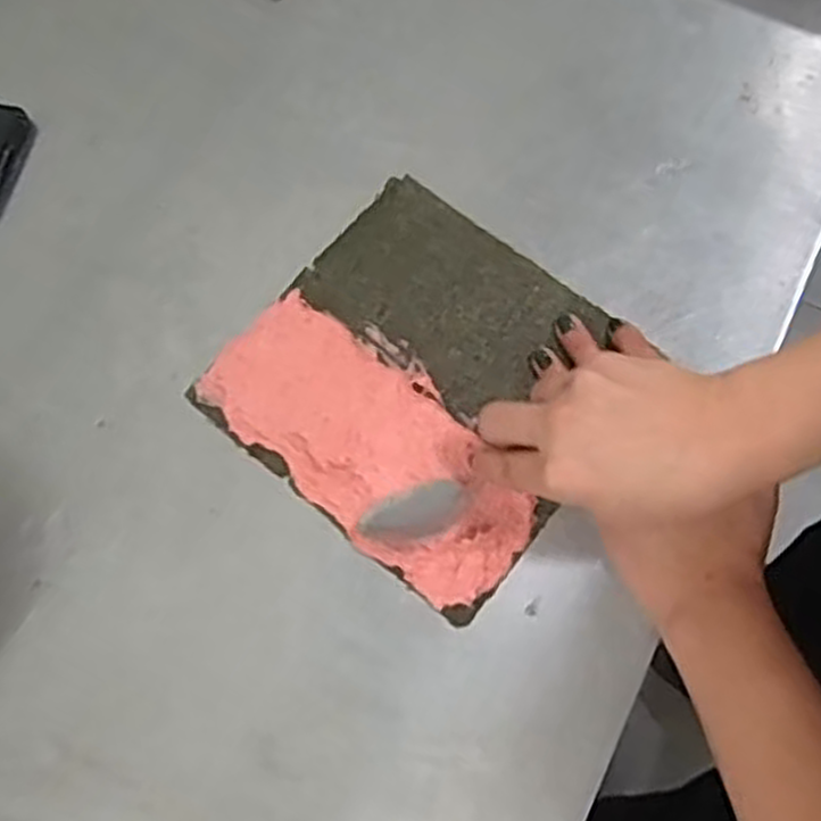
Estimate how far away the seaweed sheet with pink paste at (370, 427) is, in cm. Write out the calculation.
Opposite edges: (287, 284), (550, 513)
True span: about 18.8 cm
Span in the image = sqrt((550 - 287)^2 + (513 - 284)^2) = 349 px
Focal length: about 890 px
Distance from the camera = focal length * true span / span in the image = 890 * 18.8 / 349 = 47.9 cm
